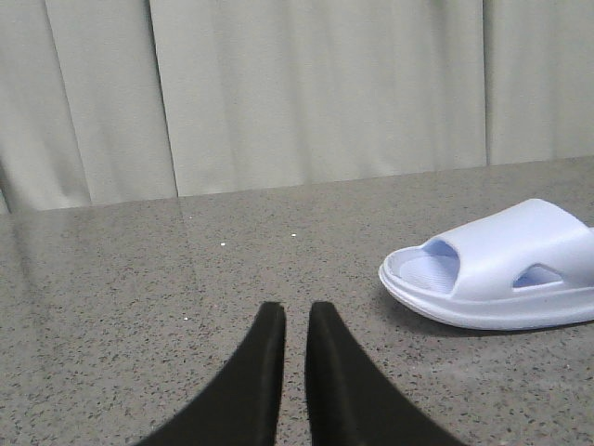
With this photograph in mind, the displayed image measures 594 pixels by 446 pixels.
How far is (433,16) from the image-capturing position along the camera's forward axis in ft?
1.960

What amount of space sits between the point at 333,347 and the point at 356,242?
1.141ft

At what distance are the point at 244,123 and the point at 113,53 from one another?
0.182m

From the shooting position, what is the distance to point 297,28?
597mm

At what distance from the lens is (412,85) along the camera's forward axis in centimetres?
61.0

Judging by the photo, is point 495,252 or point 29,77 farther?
point 29,77

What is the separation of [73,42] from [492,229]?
525 mm

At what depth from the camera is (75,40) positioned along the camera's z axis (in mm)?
566

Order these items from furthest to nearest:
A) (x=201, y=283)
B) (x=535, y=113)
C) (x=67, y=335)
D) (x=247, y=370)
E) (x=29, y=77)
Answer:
(x=535, y=113), (x=29, y=77), (x=201, y=283), (x=67, y=335), (x=247, y=370)

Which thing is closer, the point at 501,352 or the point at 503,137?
the point at 501,352

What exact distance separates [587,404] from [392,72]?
46.7 cm

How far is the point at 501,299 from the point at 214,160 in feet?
1.443

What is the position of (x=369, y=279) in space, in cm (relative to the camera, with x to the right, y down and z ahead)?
(5.7, 5.9, 36.4)

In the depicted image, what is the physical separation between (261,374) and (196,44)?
1.828ft

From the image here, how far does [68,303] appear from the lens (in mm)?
377

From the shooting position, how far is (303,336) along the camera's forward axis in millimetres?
299

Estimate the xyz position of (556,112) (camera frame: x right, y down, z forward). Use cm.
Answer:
(35.4, -12.5, 63.2)

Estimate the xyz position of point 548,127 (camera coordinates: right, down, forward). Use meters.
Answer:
(0.347, -0.106, 0.637)

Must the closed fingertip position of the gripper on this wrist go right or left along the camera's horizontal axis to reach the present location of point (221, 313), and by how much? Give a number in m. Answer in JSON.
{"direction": "left", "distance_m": 0.056}

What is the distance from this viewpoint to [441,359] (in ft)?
0.869

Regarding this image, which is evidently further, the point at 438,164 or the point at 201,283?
the point at 438,164

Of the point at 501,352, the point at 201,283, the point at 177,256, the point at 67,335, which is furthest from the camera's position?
the point at 177,256

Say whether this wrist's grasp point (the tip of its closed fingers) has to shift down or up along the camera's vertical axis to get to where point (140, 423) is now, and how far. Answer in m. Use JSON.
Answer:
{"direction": "down", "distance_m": 0.081}

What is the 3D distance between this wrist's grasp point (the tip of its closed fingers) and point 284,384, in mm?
157

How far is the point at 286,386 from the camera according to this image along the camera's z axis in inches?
10.06

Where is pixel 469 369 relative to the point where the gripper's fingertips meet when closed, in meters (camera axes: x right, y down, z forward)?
(0.095, 0.058, 0.139)

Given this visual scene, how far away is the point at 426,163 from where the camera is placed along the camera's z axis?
64.8cm
